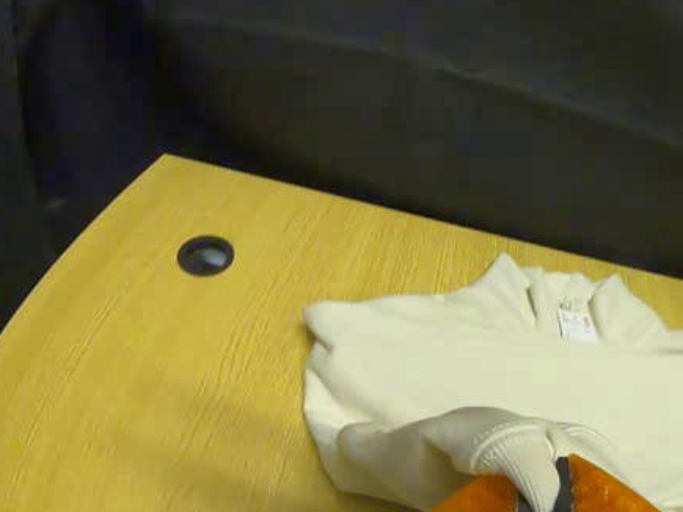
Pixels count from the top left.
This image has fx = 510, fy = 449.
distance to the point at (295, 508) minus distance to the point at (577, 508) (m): 0.189
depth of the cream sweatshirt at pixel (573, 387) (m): 0.342
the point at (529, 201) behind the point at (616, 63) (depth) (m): 0.127
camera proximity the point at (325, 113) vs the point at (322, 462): point at (322, 462)
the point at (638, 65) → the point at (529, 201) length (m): 0.192
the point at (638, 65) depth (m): 0.347
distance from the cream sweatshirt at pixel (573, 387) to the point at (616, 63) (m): 0.314
